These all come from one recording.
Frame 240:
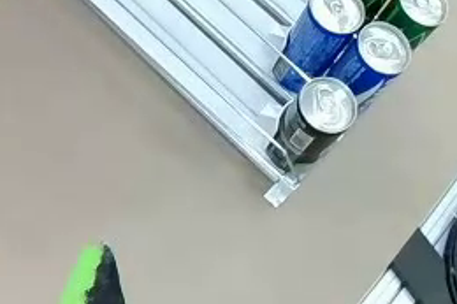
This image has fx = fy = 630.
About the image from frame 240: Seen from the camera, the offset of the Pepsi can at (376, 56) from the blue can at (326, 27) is 1.8 inches to the right, 1.0 inches down and 0.0 inches back.
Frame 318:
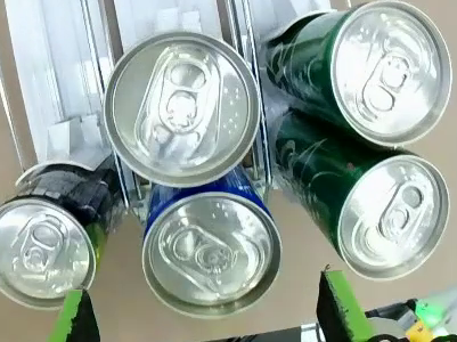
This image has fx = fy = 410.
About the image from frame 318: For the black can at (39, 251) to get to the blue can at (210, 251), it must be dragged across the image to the right.
